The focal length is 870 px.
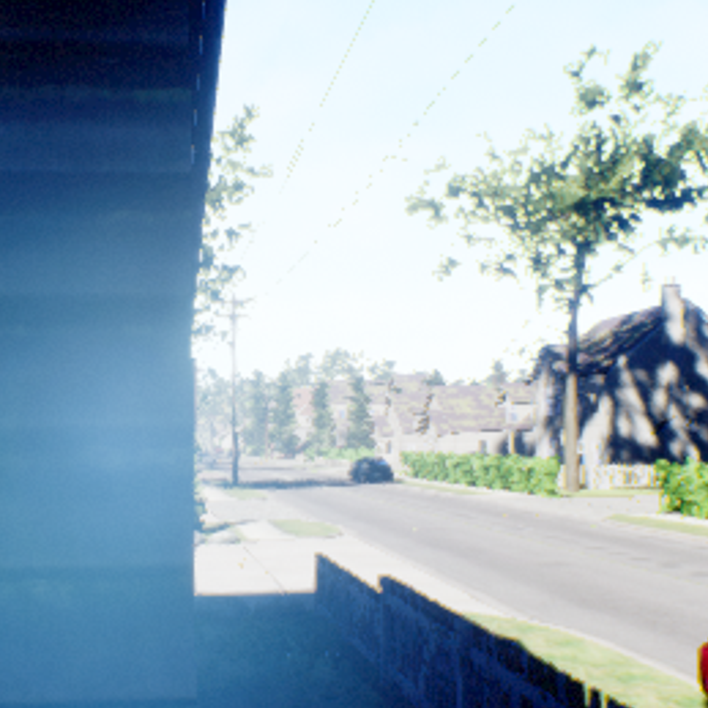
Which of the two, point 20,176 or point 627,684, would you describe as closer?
point 20,176

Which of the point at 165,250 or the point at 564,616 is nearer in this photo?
the point at 165,250

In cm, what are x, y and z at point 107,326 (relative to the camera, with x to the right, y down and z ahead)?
(-44, -5, 153)

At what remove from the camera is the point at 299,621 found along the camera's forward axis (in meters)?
13.6

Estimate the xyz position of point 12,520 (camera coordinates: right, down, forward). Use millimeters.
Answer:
(-599, 293, 1452)

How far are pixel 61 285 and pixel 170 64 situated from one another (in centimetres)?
46

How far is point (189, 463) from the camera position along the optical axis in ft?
5.04

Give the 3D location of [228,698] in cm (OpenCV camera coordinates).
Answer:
(-141, 383, 951)

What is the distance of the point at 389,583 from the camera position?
33.3 feet

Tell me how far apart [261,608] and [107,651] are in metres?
12.8

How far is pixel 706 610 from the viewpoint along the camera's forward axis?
15241mm

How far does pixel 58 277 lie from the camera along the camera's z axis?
1513mm

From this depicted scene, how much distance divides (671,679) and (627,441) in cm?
4872

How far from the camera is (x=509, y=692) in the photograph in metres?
6.95

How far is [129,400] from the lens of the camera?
152cm

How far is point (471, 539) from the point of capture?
2513 cm

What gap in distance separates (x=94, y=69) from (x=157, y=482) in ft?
2.51

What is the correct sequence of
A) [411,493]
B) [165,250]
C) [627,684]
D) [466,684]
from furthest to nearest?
[411,493] → [627,684] → [466,684] → [165,250]

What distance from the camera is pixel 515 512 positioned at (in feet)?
112

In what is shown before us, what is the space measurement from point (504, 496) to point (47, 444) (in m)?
42.5

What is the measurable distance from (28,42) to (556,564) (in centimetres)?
2030

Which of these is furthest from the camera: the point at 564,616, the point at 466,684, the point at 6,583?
the point at 564,616

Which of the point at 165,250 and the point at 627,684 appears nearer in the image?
the point at 165,250
